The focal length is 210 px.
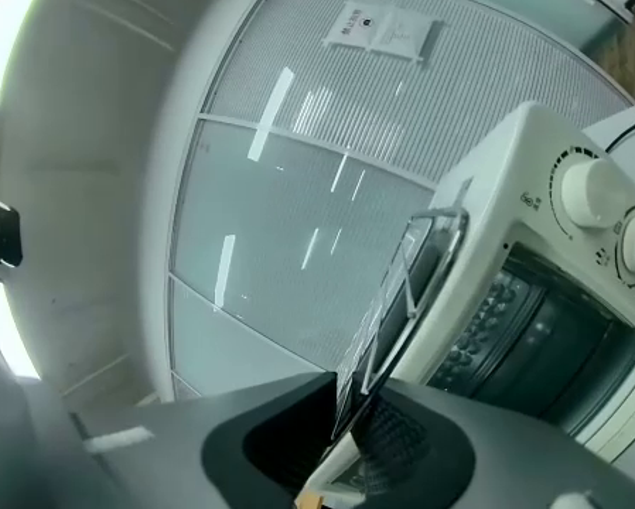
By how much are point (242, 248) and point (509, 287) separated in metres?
1.12

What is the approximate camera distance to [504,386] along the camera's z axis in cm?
24.3

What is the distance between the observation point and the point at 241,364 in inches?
51.88

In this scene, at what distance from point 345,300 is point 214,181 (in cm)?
95.5

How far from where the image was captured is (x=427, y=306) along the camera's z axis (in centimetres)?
11.5

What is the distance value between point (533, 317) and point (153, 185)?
1969mm

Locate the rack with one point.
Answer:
(399,284)

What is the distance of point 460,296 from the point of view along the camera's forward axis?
0.314 feet

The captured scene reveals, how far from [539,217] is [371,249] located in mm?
816

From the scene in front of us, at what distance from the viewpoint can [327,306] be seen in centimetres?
100.4

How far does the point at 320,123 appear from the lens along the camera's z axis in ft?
2.85

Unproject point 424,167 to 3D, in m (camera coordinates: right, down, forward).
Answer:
(0.410, -0.348, 0.742)

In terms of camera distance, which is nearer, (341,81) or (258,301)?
(341,81)

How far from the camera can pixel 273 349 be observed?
3.881 feet

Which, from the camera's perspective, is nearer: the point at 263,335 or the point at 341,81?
the point at 341,81

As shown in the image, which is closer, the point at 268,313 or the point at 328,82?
the point at 328,82

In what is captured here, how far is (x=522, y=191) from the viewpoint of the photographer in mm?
76

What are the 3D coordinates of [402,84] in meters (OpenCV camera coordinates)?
(0.325, -0.712, 0.714)
